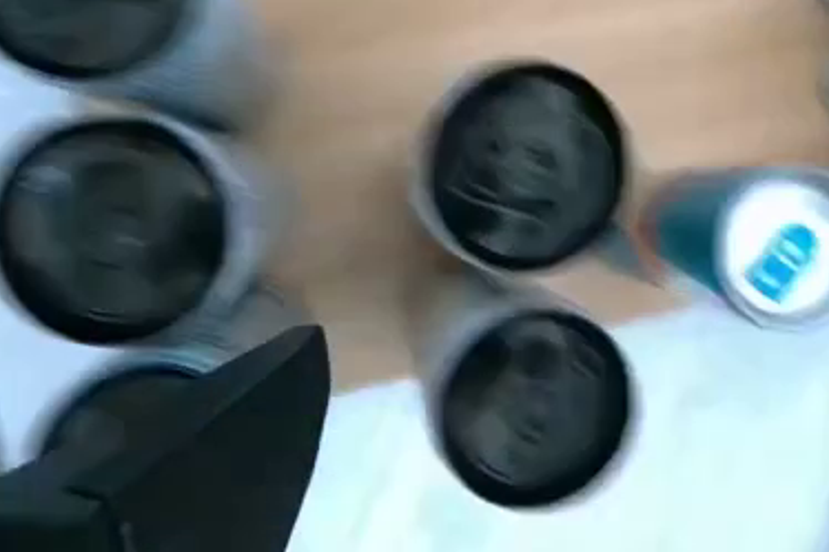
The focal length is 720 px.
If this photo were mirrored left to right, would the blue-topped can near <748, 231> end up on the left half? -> yes
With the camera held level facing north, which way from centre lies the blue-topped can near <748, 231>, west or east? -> east
